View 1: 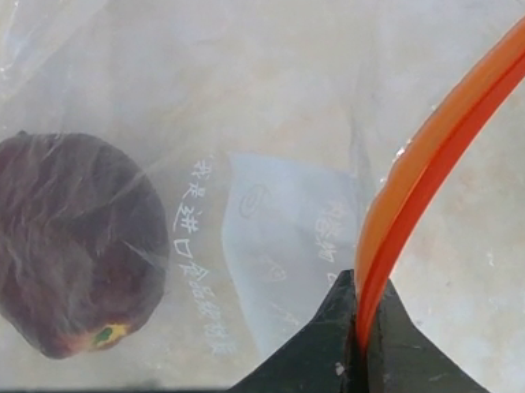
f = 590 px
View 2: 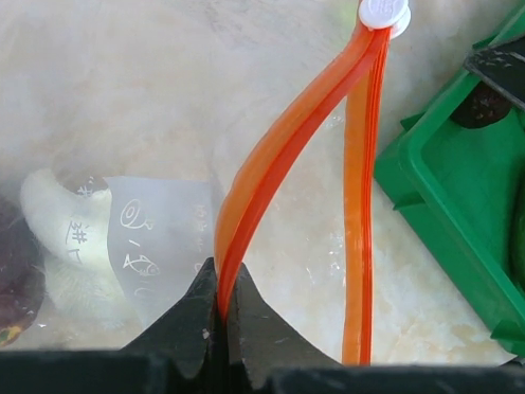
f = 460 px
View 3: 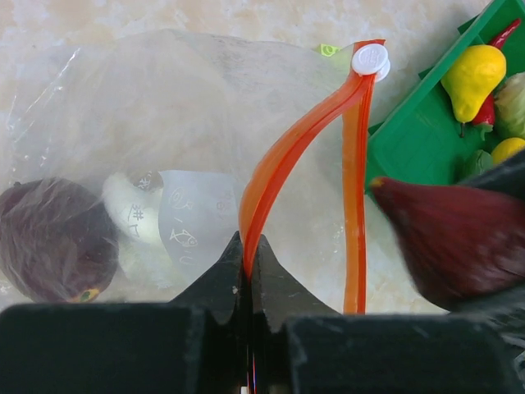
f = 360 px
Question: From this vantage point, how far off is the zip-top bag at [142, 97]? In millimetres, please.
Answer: approx. 312 millimetres

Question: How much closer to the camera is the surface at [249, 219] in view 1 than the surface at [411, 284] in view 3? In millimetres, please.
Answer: 100 millimetres

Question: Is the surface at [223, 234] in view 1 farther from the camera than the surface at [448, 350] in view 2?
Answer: nope

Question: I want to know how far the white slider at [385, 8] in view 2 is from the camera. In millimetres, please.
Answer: approx. 151 millimetres

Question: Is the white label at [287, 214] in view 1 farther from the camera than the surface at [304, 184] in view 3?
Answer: nope

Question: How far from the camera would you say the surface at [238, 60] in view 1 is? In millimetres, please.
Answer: approx. 319 millimetres

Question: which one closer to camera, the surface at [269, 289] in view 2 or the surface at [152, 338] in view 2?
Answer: the surface at [152, 338] in view 2

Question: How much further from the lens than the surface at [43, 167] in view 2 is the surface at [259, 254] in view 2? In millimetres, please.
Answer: approx. 58 millimetres

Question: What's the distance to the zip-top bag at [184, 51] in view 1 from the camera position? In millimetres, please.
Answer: approx. 315 millimetres

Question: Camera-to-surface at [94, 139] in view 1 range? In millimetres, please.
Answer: approx. 301 millimetres

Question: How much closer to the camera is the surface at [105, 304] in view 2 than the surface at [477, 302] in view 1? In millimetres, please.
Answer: 60 millimetres

